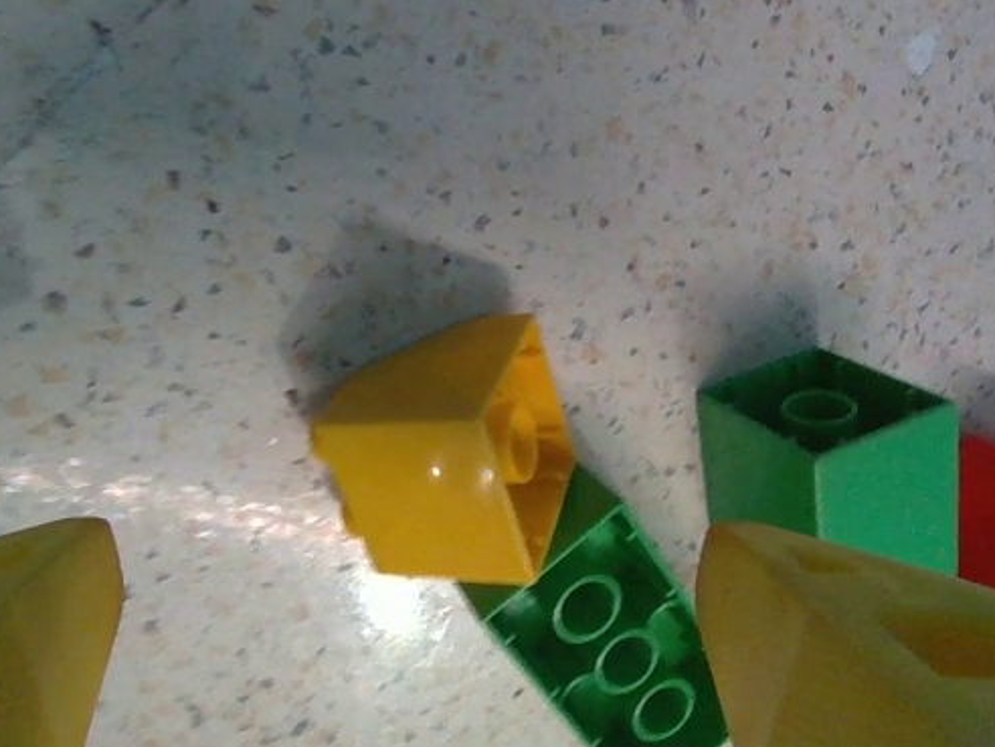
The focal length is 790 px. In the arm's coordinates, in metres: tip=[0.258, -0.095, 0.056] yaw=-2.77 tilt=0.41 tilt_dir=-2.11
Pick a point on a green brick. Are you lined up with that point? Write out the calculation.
Green brick: at (828, 448)
Where the gripper would land: (339, 450)
Gap right in the picture ≈ 0.082 m
Gap up in the picture ≈ -0.005 m
Picture right, in the arm's axes = (cos(yaw), sin(yaw)) = (cos(-2.77), sin(-2.77)) = (-0.932, -0.363)
Picture up, in the arm's axes = (-sin(yaw), cos(yaw)) = (0.363, -0.932)
Move = gap right × picture right + gap up × picture up = 0.082 × (-0.932, -0.363) + (-0.005) × (0.363, -0.932) = (-0.078, -0.025) m
New position = tip + move = (0.258, -0.095) + (-0.078, -0.025) = (0.180, -0.120) m
Distance to move = √((-0.078)² + (-0.025)²) = 0.082 m
Lined up (within 0.02 m)? 0.082 ≥ 0.02, so no
